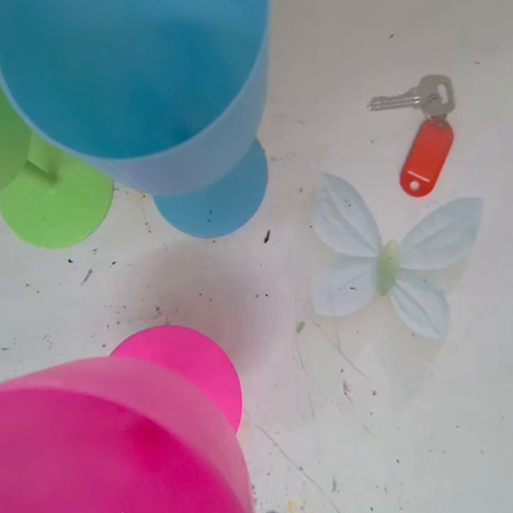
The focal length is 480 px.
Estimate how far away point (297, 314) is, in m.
0.295
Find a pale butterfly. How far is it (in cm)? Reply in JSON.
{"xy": [378, 268], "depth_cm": 29.5}
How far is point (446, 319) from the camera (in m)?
0.292
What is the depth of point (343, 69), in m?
0.305
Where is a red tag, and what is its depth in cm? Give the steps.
Location: (435, 135)
Endpoints: (411, 195), (443, 119)
Apparent size = √((443 - 411)² + (195 - 119)²) = 82 px
Real size ≈ 4.9 cm
Depth = focal length · real size / apparent size = 480 · 4.9 / 82 = 28.7 cm
